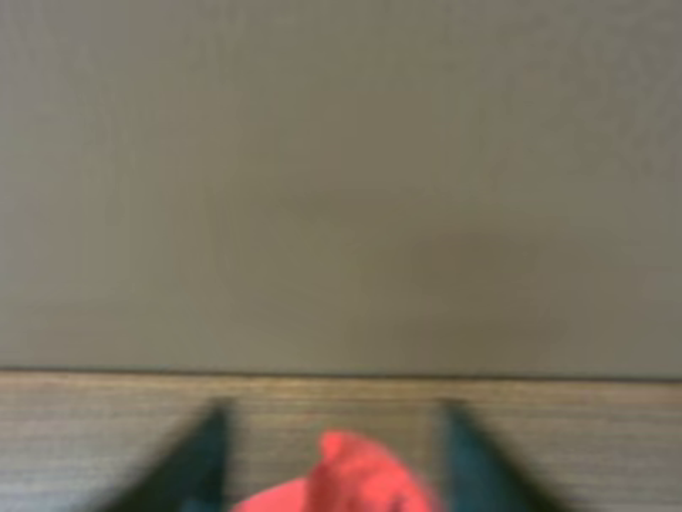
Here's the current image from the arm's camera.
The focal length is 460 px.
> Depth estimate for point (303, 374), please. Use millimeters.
Approximately 388 mm.
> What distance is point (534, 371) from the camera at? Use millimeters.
395 mm from the camera.
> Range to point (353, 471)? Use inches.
Its depth is about 12.9 in.
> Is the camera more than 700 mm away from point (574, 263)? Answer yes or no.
No.
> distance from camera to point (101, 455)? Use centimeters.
33.3 cm, roughly.
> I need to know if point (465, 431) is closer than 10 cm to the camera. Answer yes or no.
Yes.
